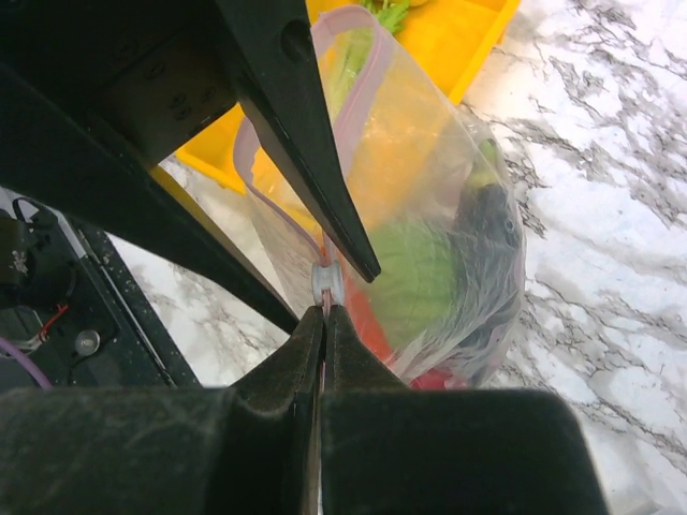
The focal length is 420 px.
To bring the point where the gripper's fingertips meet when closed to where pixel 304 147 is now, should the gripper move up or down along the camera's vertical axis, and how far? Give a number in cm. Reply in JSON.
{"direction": "up", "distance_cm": 4.8}

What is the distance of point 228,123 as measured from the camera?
0.513 m

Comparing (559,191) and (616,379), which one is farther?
(559,191)

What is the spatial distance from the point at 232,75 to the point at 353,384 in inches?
3.58

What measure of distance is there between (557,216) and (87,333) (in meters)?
0.531

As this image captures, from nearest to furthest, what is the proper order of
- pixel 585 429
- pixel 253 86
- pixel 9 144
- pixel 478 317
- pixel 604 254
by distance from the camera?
pixel 9 144 → pixel 253 86 → pixel 478 317 → pixel 585 429 → pixel 604 254

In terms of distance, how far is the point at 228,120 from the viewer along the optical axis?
51.3 cm

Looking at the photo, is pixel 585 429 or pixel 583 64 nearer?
pixel 585 429

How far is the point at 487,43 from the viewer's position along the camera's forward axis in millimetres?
429

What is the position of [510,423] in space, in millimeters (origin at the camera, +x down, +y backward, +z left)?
(13, -32, -13)

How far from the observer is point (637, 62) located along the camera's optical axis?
0.468 m

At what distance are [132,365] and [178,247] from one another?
16.68 inches

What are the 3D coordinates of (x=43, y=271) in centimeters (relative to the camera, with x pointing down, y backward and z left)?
(1.3, -45.1, 32.8)

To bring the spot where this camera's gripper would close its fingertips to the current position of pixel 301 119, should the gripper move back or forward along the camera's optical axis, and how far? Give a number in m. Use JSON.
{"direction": "back", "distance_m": 0.045}

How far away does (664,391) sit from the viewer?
38.3 cm

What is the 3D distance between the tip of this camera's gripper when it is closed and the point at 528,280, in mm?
336

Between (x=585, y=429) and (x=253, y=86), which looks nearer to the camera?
(x=253, y=86)

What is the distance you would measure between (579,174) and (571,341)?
0.582 feet

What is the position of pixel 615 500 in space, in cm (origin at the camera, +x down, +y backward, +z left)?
(21.2, -36.7, -23.7)

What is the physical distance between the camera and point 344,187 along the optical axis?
0.397 feet

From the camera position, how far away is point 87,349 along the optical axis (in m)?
0.469

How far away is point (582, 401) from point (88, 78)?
44.2 cm

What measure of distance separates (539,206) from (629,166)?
104 mm

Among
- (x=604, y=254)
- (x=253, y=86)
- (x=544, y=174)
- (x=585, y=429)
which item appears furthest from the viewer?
(x=544, y=174)

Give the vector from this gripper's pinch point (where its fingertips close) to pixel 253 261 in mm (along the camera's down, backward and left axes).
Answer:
(-18, -321, 97)

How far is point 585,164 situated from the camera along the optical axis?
1.466 ft

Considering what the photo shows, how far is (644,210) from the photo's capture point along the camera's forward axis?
42.6cm
